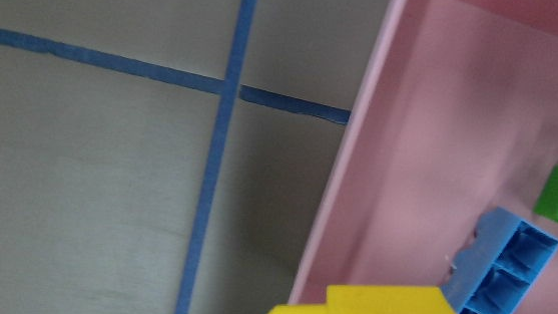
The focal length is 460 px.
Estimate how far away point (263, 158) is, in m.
0.331
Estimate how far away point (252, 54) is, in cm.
32.0
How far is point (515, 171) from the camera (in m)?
0.341
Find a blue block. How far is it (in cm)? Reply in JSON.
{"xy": [495, 271], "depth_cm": 31.4}
